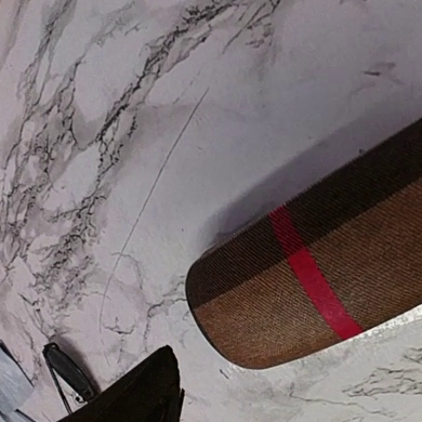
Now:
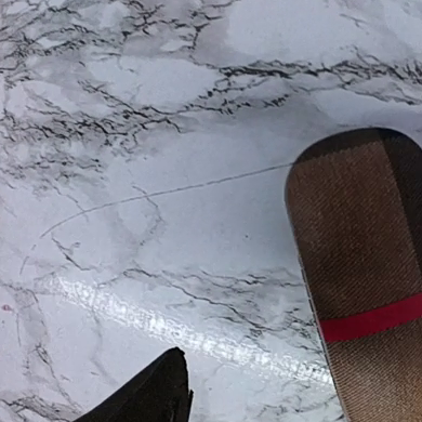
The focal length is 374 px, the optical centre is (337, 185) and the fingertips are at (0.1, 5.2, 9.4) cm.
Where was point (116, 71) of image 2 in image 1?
[57, 196]
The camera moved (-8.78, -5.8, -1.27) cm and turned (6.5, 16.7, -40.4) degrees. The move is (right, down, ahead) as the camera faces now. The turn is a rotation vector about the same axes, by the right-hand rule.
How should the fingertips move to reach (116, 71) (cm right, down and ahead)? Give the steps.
Same point in image 1: (57, 196)
Lens distortion: too large to triangulate
Estimated depth ≈ 16.1 cm
Right of the camera ≈ -11.2 cm
Down from the camera ≈ -5.8 cm
Offset = (right, down, depth) - fingertips = (-11.2, -5.8, 16.1) - (0.1, 5.2, 9.4) = (-11.3, -11.0, 6.7) cm
Would the fingertips close on that exact spot? no
